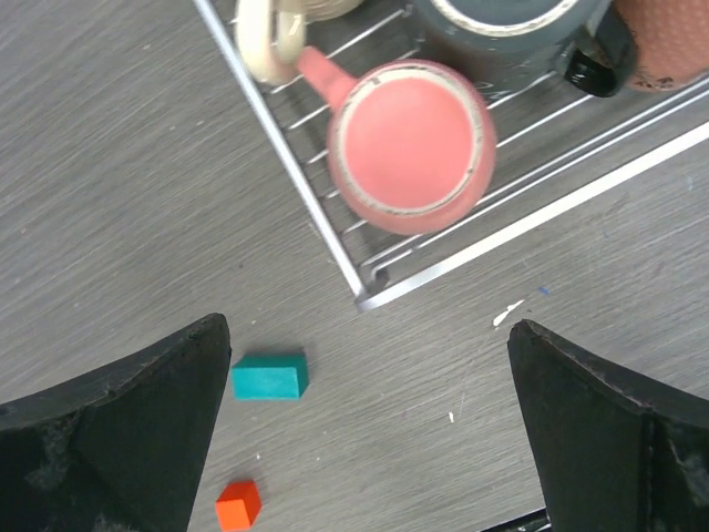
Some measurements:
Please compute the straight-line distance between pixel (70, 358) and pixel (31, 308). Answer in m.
0.051 metres
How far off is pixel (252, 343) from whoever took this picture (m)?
0.370 metres
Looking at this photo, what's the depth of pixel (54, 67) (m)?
0.359 metres
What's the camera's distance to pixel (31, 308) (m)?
0.398 metres
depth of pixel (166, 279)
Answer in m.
0.373 metres
